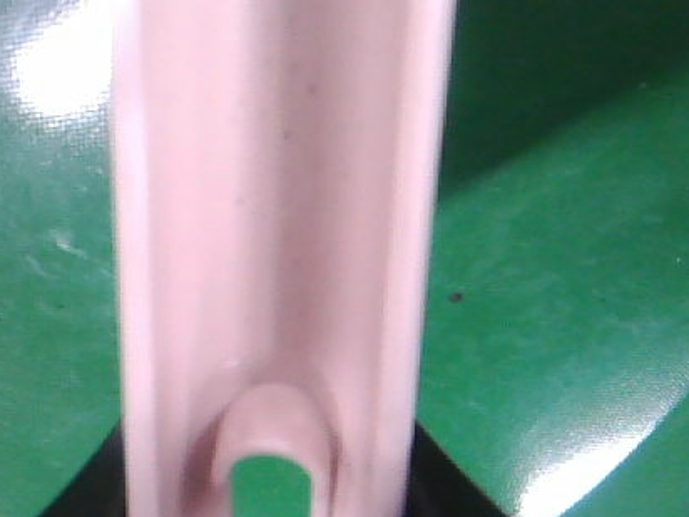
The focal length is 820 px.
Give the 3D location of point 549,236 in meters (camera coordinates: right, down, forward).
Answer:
(0.041, -0.004, 0.170)

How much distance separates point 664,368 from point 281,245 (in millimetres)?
111

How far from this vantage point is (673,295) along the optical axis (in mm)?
178

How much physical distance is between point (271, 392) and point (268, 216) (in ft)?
0.082

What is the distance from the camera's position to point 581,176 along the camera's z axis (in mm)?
162

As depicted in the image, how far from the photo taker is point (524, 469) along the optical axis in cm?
21.1

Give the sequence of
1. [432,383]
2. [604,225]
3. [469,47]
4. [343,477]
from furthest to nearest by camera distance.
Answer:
1. [432,383]
2. [604,225]
3. [469,47]
4. [343,477]

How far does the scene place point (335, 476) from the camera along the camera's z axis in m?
0.094

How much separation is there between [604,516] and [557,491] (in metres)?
0.017

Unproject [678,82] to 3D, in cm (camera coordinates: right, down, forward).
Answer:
(5.8, -3.1, 15.1)

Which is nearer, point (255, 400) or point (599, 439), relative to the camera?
point (255, 400)

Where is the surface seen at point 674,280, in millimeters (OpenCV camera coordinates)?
(67, 4, 176)

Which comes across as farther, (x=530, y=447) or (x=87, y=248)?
(x=530, y=447)

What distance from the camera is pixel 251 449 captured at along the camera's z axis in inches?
4.04

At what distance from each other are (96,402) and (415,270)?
0.113m

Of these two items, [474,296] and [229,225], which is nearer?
[229,225]

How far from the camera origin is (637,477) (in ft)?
0.698

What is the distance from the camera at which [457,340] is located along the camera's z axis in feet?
0.609

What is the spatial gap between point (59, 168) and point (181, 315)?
0.067 metres

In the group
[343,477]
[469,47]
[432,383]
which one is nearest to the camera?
[343,477]

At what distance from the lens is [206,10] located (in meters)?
0.111

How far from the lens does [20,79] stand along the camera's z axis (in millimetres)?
148

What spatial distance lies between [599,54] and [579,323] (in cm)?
6.1
